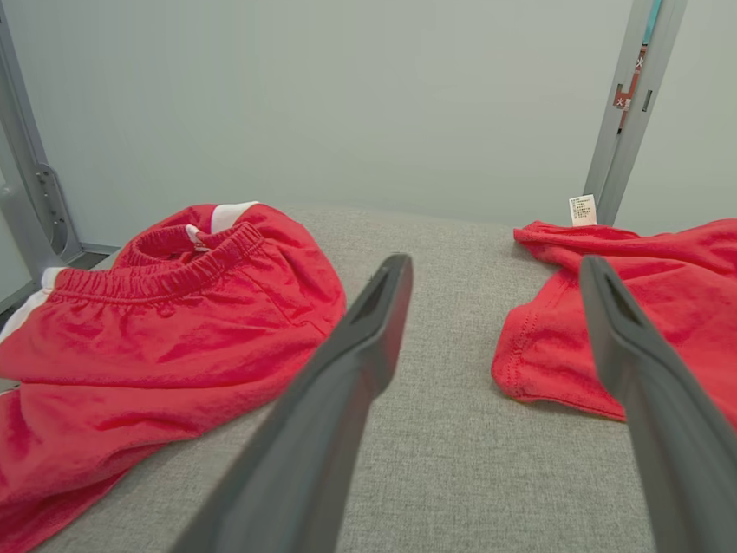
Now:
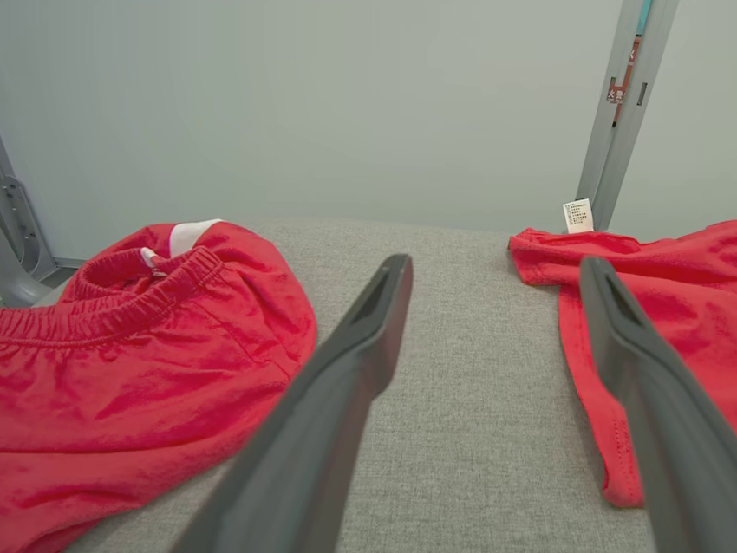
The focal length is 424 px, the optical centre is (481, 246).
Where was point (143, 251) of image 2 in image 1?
[188, 228]
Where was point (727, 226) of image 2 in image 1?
[723, 223]
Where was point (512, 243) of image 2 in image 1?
[518, 235]
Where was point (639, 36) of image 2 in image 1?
[645, 46]
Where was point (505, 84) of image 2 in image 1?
[517, 88]
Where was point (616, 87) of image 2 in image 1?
[623, 94]
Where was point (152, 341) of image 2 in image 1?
[203, 301]
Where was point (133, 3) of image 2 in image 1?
[168, 4]
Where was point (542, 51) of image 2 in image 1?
[552, 58]
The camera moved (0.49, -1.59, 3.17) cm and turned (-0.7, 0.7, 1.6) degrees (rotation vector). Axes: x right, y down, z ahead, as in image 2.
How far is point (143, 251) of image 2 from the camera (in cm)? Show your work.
Match in image 1: (188, 228)
Lens distortion: too large to triangulate
Depth ≈ 29.7 cm
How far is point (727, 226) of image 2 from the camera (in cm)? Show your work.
Match in image 1: (723, 223)
Lens distortion: small
With the camera's turn undone = (723, 223) rotated by (0.7, -0.7, -1.6) degrees = (716, 211)
Disparity in y = 211 - 226 = -15 px
Pixels from centre = 211 - 246 = -35 px
Depth = (focal length · move down - pixels from centre · move ahead) / disparity = (424 · (-1.59) - (-35) · 3.17) / (-15) = (-674.16 - (-110.95)) / (-15) = -563.21 / (-15) = 37.5 cm
